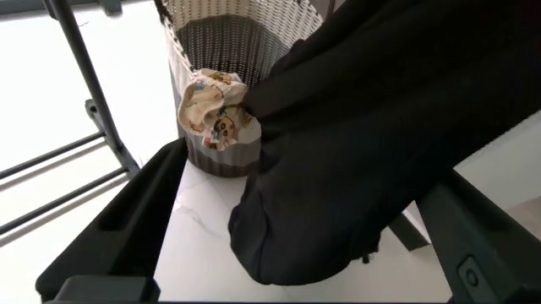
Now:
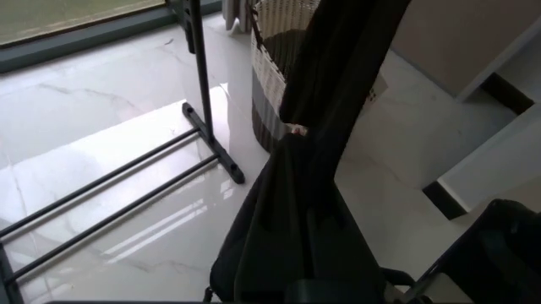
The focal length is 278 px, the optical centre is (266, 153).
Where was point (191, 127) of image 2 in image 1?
[96, 130]
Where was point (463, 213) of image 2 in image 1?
[425, 244]
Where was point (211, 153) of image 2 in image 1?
[119, 165]
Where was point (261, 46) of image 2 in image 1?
[165, 20]
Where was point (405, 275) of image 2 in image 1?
out of view
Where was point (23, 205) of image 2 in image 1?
out of view
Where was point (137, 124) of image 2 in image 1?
[14, 124]
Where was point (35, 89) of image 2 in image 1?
out of view
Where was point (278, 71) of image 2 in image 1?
[185, 53]
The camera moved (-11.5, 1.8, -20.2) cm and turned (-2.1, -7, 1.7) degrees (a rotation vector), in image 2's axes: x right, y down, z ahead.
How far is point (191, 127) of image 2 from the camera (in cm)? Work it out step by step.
Same point in image 1: (96, 130)
Lens distortion: small
Corrected for the turn = (96, 130) rotated by (2.1, 7, -1.7) degrees = (138, 126)
Parallax in x = 138 − 191 = -53 px
Pixels from centre = 138 − 266 = -128 px
Depth = (focal length × move right − pixels from centre × move ahead) ÷ parallax = (278 × (-11.5) − (-128) × (-20.2)) ÷ (-53) = (-3197 − 2585.6) ÷ (-53) = -5782.6 ÷ (-53) = 109.1 cm
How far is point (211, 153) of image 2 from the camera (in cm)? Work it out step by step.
Same point in image 1: (119, 165)
Lens distortion: small
Corrected for the turn = (119, 165) rotated by (2.1, 7, -1.7) degrees = (160, 158)
Parallax in x = 160 − 211 = -51 px
Pixels from centre = 160 − 266 = -106 px
Depth = (focal length × move right − pixels from centre × move ahead) ÷ parallax = (278 × (-11.5) − (-106) × (-20.2)) ÷ (-51) = (-3197 − 2141.2) ÷ (-51) = -5338.2 ÷ (-51) = 104.7 cm
